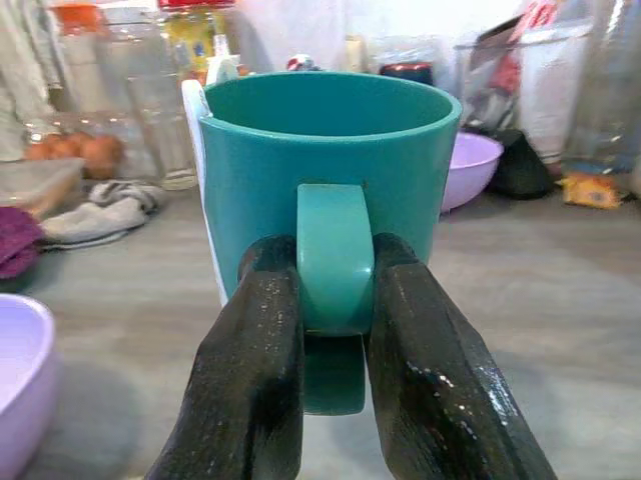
From the viewpoint, the spot at pixel (71, 28) is farther than the spot at pixel (379, 216) by approximately 534 mm.
From the look of it, the spot at pixel (191, 319) is 298 mm from the camera.
From where the picture was taken, the spot at pixel (162, 32) is about 576 mm away.
